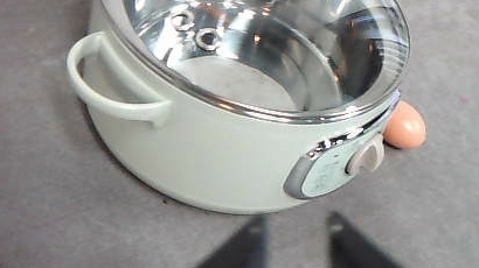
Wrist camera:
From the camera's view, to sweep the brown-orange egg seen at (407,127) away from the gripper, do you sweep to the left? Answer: No.
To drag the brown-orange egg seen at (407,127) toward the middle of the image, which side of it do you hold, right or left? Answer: Left.
